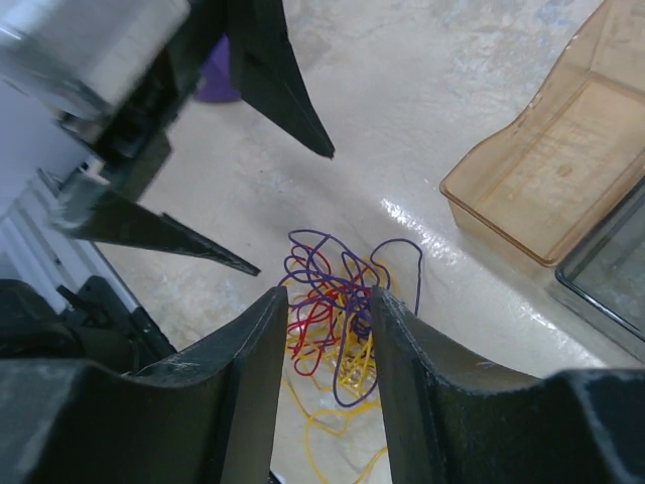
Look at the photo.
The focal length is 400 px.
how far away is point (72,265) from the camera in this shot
Estimated at 434 millimeters.
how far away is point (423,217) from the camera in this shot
Estimated at 309 millimeters.
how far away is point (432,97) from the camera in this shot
Estimated at 333 millimeters.
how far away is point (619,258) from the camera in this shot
Estimated at 255 millimeters.
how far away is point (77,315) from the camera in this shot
Estimated at 397 millimeters.
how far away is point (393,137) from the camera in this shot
Estimated at 337 millimeters.
